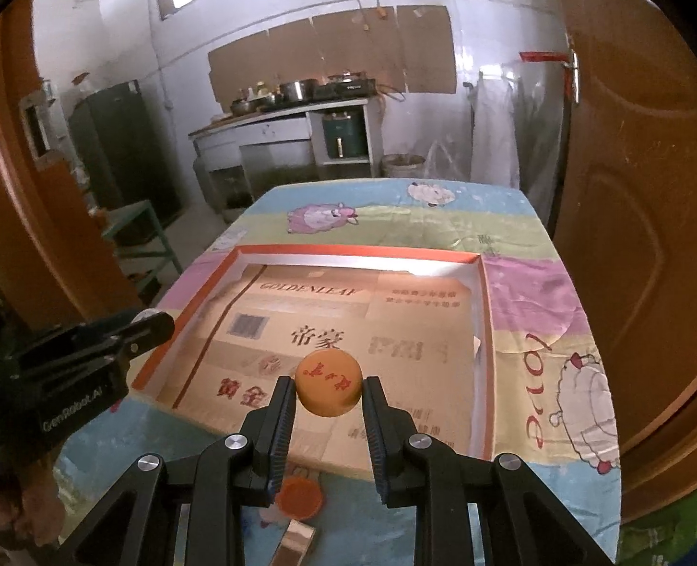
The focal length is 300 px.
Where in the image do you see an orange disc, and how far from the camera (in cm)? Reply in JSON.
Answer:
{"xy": [298, 497], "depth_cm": 15.3}

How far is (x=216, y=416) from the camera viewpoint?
21.5 cm

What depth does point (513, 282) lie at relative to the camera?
299 mm

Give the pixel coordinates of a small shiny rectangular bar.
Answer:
(288,562)

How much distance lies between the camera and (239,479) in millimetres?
59

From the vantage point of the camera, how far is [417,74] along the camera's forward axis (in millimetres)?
1546

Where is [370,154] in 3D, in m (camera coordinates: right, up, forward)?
(0.131, 0.730, 1.571)

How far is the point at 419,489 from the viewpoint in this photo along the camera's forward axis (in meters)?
0.059

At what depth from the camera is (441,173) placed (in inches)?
46.66

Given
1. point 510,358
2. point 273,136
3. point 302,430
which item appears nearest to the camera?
point 302,430

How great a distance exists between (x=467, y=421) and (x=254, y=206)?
53.6 cm

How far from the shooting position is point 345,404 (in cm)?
11.3

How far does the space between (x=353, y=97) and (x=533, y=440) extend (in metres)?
1.615

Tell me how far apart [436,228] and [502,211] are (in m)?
0.139

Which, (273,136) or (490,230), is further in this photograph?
(273,136)

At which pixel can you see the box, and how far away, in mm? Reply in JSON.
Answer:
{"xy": [355, 254], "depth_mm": 331}

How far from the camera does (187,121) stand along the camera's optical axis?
206.5 cm

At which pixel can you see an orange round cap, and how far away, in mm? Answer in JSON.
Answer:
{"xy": [329, 385], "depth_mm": 116}

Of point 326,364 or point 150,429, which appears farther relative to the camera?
point 150,429

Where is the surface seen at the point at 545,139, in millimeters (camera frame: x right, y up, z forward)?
(951, 710, 1067)

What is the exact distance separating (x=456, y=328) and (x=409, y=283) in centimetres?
7.8
